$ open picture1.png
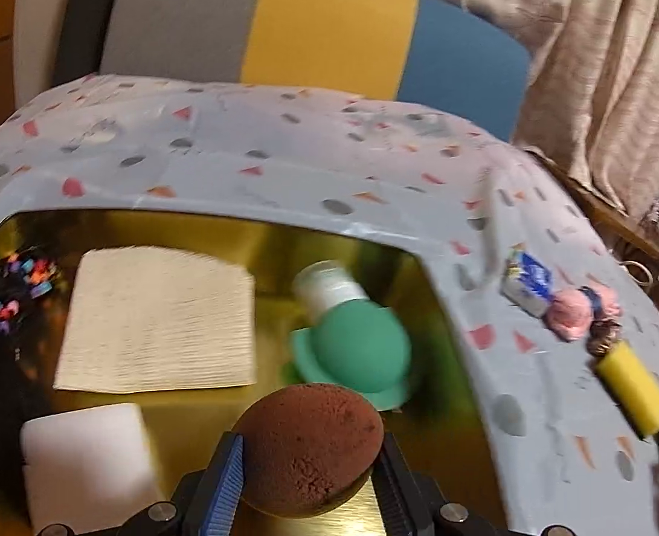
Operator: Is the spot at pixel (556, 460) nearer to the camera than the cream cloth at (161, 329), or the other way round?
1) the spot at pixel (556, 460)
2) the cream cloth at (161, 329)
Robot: 2
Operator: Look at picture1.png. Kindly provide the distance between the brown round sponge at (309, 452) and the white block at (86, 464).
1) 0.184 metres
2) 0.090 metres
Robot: 2
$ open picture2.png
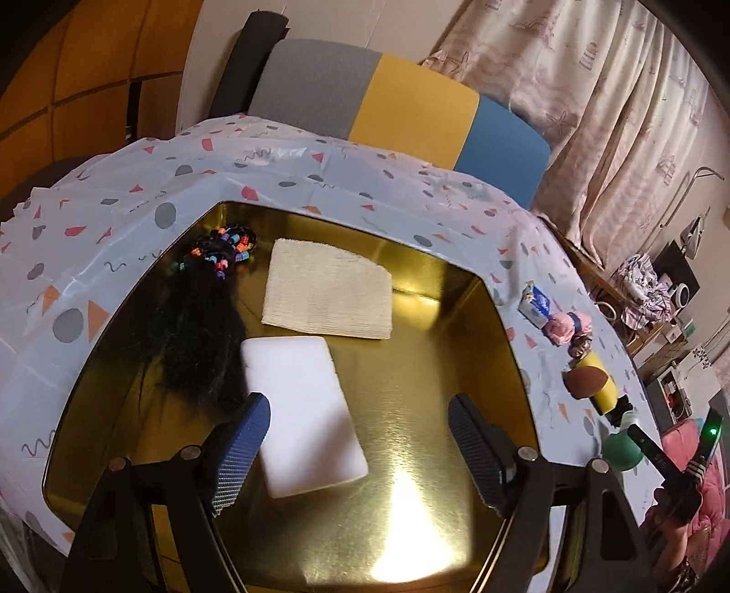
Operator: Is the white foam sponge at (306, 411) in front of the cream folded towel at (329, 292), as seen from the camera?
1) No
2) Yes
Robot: 2
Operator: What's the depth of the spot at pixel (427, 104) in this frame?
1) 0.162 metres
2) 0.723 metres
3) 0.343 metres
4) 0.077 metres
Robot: 2
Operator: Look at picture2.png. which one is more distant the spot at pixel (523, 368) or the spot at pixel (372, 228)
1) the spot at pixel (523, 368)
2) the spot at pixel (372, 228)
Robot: 2
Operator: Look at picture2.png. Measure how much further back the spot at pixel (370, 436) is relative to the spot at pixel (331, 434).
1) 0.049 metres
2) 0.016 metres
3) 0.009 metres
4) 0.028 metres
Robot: 4
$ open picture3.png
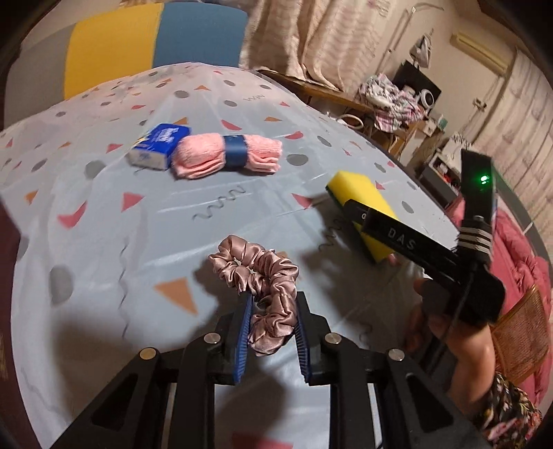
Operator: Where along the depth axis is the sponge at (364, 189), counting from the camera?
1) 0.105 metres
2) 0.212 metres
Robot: 2
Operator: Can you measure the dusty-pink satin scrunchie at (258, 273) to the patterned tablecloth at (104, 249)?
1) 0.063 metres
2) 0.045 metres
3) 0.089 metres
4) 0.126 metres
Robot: 4
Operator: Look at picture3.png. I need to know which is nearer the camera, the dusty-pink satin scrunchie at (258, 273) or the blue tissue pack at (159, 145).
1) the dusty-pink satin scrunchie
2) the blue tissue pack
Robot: 1
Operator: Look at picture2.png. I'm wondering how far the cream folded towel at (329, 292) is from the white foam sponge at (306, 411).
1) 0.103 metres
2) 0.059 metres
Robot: 1
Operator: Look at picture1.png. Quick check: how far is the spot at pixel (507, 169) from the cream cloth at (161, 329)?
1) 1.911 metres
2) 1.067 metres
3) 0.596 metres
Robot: 3
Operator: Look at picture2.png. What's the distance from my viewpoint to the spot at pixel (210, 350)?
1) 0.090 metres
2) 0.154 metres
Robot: 2
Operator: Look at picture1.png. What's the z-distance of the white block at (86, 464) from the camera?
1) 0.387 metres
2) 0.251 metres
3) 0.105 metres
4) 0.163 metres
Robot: 3
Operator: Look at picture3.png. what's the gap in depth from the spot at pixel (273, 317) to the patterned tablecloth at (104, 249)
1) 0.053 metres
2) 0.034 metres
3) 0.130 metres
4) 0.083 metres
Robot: 2
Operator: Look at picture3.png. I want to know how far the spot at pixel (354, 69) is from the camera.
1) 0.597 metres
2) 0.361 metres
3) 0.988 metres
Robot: 3
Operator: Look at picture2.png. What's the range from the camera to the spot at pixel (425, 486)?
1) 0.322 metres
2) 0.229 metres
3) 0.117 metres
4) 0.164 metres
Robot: 4
